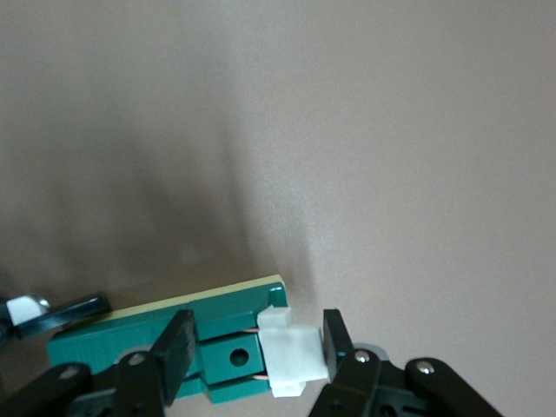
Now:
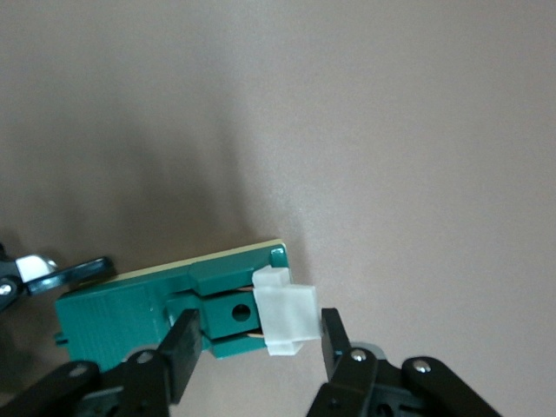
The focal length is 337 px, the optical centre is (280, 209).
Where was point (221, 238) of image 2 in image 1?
[220, 273]
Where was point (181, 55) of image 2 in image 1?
[180, 88]
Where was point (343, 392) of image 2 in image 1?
on the gripper
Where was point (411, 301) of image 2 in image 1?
[412, 335]
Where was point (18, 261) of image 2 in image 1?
[9, 303]
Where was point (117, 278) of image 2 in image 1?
[112, 316]
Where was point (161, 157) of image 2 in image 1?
[158, 191]
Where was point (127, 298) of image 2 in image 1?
[122, 340]
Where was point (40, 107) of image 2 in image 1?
[36, 141]
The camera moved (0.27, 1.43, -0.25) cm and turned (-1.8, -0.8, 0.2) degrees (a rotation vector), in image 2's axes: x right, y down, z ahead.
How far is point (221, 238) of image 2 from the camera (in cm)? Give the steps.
Match in image 1: (220, 273)
Lens distortion: small
Without the rotation = (220, 273) rotated by (1.8, 0.8, -0.2) degrees = (225, 262)
Parallax in y = 262 − 238 = 24 px
Pixels from centre = 262 − 209 = 53 px
Depth = (focal length × move down − pixels from centre × move ahead) ÷ parallax = (337 × 1.43 − 53 × (-0.25)) ÷ 24 = (481.91 − (-13.25)) ÷ 24 = 495.16 ÷ 24 = 20.6 cm
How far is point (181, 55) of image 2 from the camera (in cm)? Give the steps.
Match in image 1: (180, 88)
Lens distortion: small
Without the rotation = (180, 88) rotated by (1.8, 0.8, -0.2) degrees = (184, 77)
Parallax in y = 77 − 55 = 22 px
Pixels from centre = 77 − 209 = -132 px
Depth = (focal length × move down − pixels from centre × move ahead) ÷ parallax = (337 × 1.43 − (-132) × (-0.25)) ÷ 22 = (481.91 − 33) ÷ 22 = 448.91 ÷ 22 = 20.4 cm
